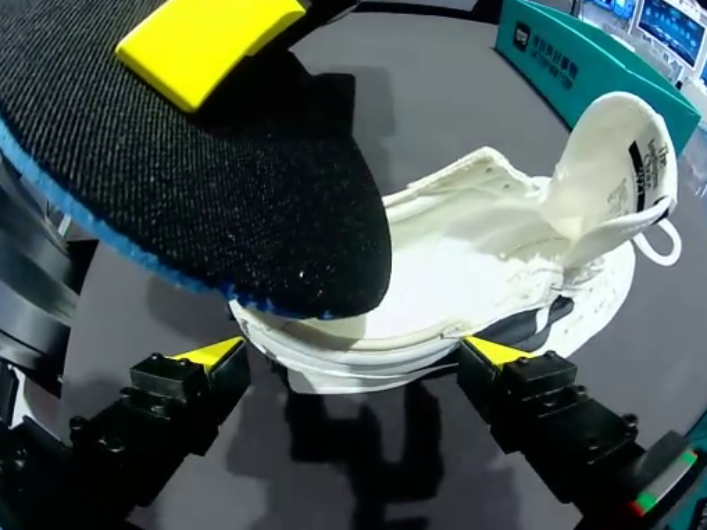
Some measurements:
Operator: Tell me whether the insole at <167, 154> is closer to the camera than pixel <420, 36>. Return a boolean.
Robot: True
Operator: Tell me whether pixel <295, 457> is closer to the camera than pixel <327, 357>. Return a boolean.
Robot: False
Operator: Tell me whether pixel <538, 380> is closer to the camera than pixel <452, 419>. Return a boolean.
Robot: True
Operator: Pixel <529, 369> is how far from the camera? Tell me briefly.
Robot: Its depth is about 2.8 in.
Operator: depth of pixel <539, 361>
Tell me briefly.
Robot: About 2.9 in from the camera.
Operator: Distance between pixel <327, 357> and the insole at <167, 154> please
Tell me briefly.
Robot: Straight line: 3.5 in.
